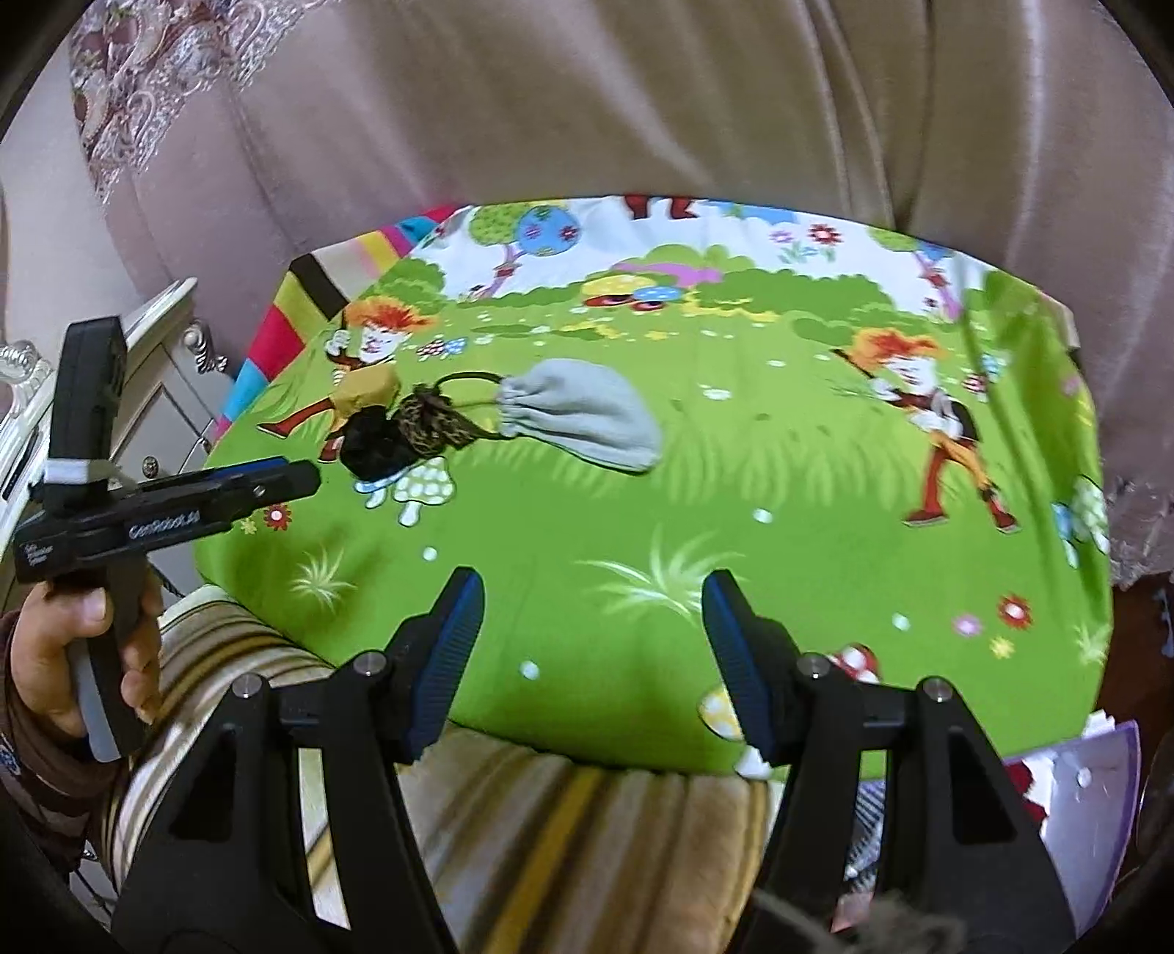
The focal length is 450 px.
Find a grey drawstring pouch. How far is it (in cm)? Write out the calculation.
Location: (585, 409)
Edges: (500, 384), (661, 434)
Apparent size = √((661 − 500)² + (434 − 384)²) = 169 px
True size ≈ 13.3 cm
Distance from the camera = focal length × true size ÷ apparent size = 450 × 13.3 ÷ 169 = 35.4 cm
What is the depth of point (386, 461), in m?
0.344
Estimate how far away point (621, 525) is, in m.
0.296
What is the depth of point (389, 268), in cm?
55.1
